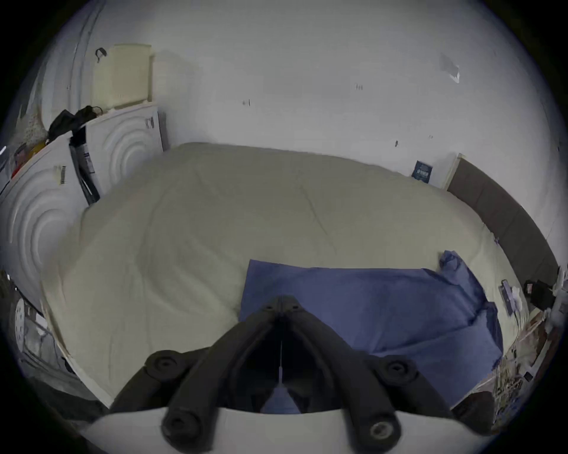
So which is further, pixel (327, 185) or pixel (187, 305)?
Pixel (327, 185)
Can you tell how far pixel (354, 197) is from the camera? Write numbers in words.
Fifty-one centimetres
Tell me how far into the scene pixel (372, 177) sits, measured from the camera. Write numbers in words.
Seventy-one centimetres
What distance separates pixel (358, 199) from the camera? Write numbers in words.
Fifty centimetres
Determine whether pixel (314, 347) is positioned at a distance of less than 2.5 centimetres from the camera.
No
